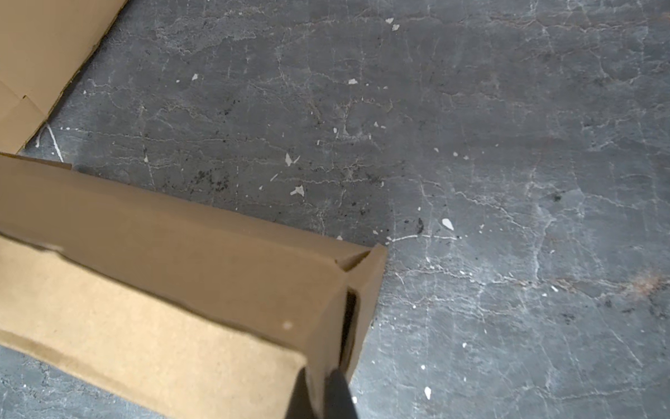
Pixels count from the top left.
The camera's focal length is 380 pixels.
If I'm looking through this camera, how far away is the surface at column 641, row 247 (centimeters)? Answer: It's 24.5 cm away.
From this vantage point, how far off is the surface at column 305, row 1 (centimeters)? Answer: 29.7 cm.
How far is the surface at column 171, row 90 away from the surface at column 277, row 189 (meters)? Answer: My estimate is 0.129 m.
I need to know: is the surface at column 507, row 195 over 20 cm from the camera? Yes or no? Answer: yes
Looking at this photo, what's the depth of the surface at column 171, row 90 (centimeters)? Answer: The camera is 31.4 cm from the surface at column 171, row 90.
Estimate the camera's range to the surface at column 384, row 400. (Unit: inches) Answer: Around 10.5 in.
